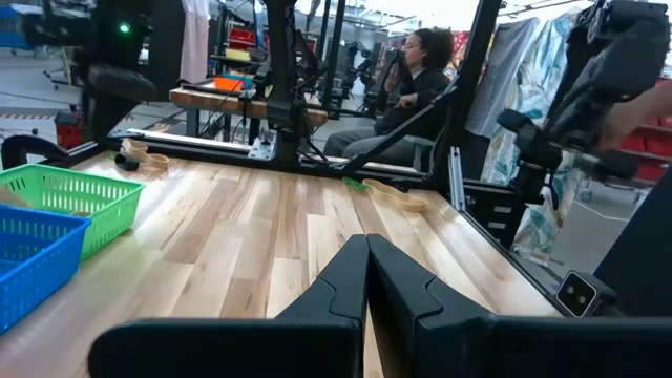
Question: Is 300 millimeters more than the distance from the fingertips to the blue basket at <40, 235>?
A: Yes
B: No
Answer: B

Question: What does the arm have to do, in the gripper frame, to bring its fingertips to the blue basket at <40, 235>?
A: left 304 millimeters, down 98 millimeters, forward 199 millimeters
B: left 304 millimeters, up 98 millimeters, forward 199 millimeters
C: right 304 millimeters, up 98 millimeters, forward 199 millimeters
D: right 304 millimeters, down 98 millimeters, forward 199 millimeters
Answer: A

